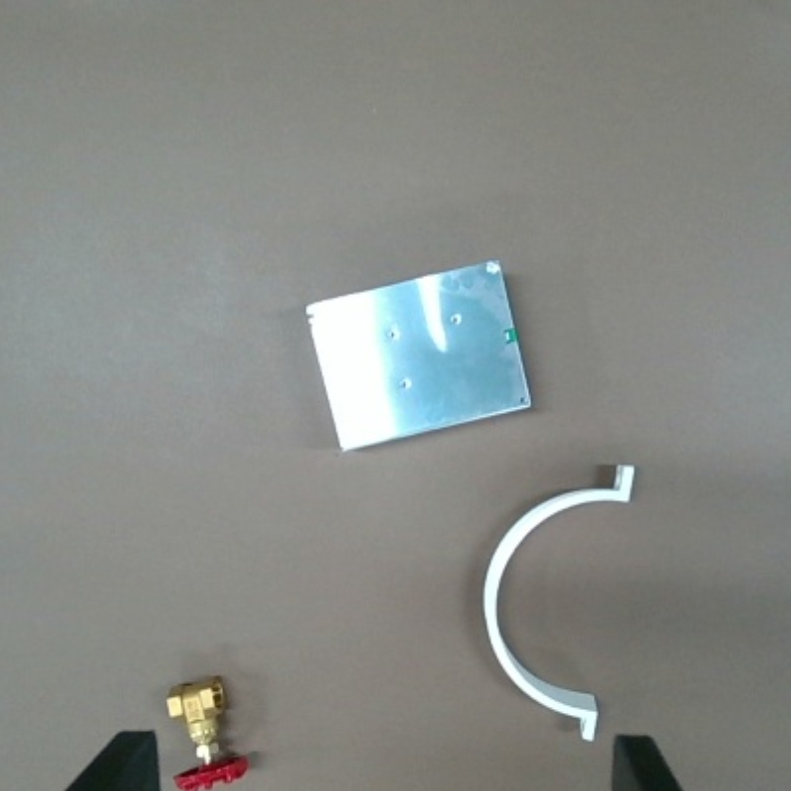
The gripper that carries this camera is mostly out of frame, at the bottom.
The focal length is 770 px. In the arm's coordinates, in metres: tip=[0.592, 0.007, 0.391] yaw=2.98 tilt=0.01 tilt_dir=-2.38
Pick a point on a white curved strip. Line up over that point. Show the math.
White curved strip: pixel (561, 700)
Where the gripper would land: (415, 529)
Gap right in the picture ≈ 0.101 m
Gap up in the picture ≈ -0.123 m
Picture right, in the arm's axes = (cos(yaw), sin(yaw)) = (cos(2.98), sin(2.98)) = (-0.987, 0.161)
Picture up, in the arm's axes = (-sin(yaw), cos(yaw)) = (-0.161, -0.987)
Move = gap right × picture right + gap up × picture up = 0.101 × (-0.987, 0.161) + (-0.123) × (-0.161, -0.987) = (-0.080, 0.138) m
Goal = tip + move = (0.592, 0.007) + (-0.080, 0.138) = (0.512, 0.145) m
Length of the move = √((-0.080)² + 0.138²) = 0.160 m
Lined up already (within 0.02 m)? 0.160 ≥ 0.02, so no
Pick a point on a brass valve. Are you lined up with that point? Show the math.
Brass valve: pixel (195, 704)
Where the gripper would land: (415, 529)
Gap right in the picture ≈ -0.161 m
Gap up in the picture ≈ -0.120 m
Picture right, in the arm's axes = (cos(yaw), sin(yaw)) = (cos(2.98), sin(2.98)) = (-0.987, 0.161)
Picture up, in the arm's axes = (-sin(yaw), cos(yaw)) = (-0.161, -0.987)
Move = gap right × picture right + gap up × picture up = -0.161 × (-0.987, 0.161) + (-0.120) × (-0.161, -0.987) = (0.178, 0.093) m
Goal = tip + move = (0.592, 0.007) + (0.178, 0.093) = (0.770, 0.100) m
Length of the move = √(0.178² + 0.093²) = 0.201 m
Lined up (within 0.02 m)? 0.201 ≥ 0.02, so no
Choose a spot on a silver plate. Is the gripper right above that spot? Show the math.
Silver plate: pixel (420, 352)
Where the gripper would land: (415, 529)
Gap right in the picture ≈ 0.006 m
Gap up in the picture ≈ 0.123 m
Picture right, in the arm's axes = (cos(yaw), sin(yaw)) = (cos(2.98), sin(2.98)) = (-0.987, 0.161)
Picture up, in the arm's axes = (-sin(yaw), cos(yaw)) = (-0.161, -0.987)
Move = gap right × picture right + gap up × picture up = 0.006 × (-0.987, 0.161) + 0.123 × (-0.161, -0.987) = (-0.026, -0.120) m
Goal = tip + move = (0.592, 0.007) + (-0.026, -0.120) = (0.566, -0.113) m
Length of the move = √((-0.026)² + (-0.120)²) = 0.123 m
Lined up (within 0.02 m)? 0.123 ≥ 0.02, so no
